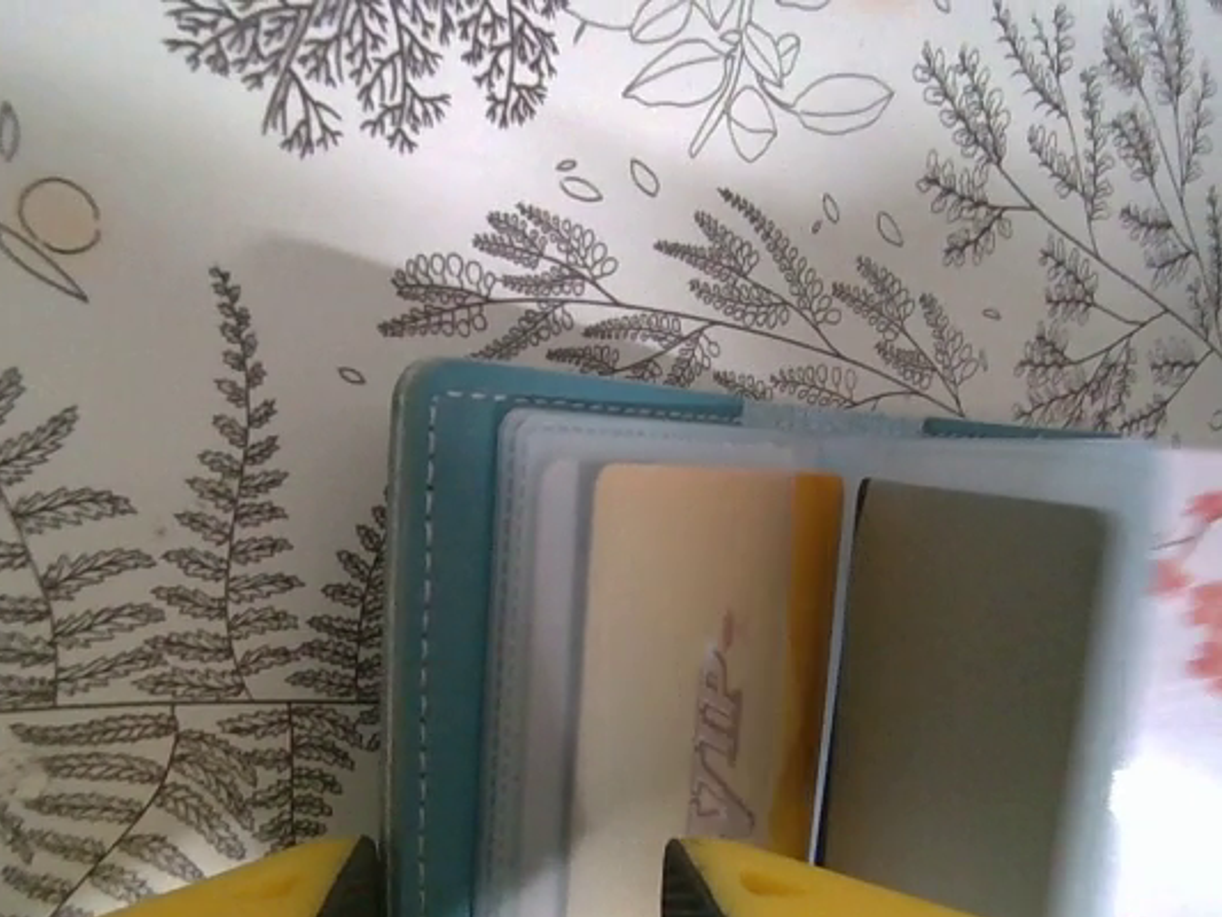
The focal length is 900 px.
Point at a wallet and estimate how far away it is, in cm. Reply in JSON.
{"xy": [826, 636], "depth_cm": 11.3}
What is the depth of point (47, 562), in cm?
9.2
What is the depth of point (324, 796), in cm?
11.0
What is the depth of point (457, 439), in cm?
8.5
